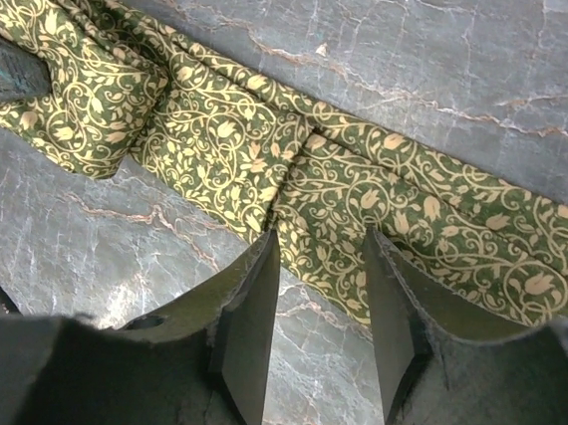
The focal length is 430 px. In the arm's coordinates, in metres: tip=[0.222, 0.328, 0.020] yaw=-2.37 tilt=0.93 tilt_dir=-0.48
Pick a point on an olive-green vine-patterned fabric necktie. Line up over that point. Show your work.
Olive-green vine-patterned fabric necktie: at (283, 165)
Spot straight below the gripper: (329, 238)
Offset right in the image ~ -0.017 m
Offset up in the image ~ 0.027 m
Image right, in the arm's axes = (cos(yaw), sin(yaw)) = (cos(-2.37), sin(-2.37)) = (-0.717, -0.697)
Image up, in the arm's axes = (-sin(yaw), cos(yaw)) = (0.697, -0.717)
Move = offset right * image right + offset up * image up = -0.017 * (-0.717, -0.697) + 0.027 * (0.697, -0.717) = (0.031, -0.008) m
Goal = tip + move = (0.222, 0.328) + (0.031, -0.008) = (0.253, 0.320) m
Distance to move = sqrt(0.031**2 + (-0.008)**2) = 0.032 m
Already lined up (within 0.02 m)? 0.032 >= 0.02, so no
